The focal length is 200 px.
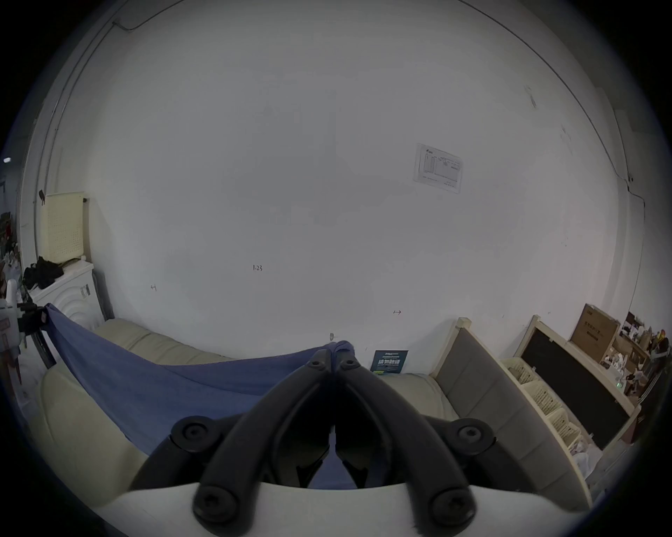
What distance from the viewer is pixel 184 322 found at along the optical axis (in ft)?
2.756

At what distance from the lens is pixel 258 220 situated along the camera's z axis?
28.16 inches

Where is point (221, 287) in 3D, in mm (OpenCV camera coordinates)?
(-509, 86, 789)

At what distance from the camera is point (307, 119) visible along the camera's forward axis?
609mm

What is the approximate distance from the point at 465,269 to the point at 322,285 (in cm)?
65.6

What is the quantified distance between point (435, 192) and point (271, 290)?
2.579ft

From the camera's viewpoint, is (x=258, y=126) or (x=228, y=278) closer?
(x=258, y=126)

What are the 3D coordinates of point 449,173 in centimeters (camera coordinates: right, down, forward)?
(46.9, -39.6, 67.7)

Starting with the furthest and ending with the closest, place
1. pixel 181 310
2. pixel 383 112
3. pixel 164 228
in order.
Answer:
1. pixel 181 310
2. pixel 164 228
3. pixel 383 112

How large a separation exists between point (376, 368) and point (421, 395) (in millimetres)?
277

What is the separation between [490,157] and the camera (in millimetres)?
644

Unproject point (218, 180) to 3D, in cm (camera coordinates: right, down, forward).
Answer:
(-47.5, -35.5, 66.2)

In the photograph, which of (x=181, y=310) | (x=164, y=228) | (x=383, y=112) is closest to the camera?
(x=383, y=112)

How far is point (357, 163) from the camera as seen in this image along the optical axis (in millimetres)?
666

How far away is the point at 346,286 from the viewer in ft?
2.616

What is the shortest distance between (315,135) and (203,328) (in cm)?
103.5

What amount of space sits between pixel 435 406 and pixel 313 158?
3.705 feet

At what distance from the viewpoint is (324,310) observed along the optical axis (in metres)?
0.826

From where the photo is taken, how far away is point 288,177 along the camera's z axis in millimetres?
673

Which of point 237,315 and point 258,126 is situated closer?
point 258,126

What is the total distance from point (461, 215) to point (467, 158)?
0.865 ft

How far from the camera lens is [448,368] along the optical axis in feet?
2.546
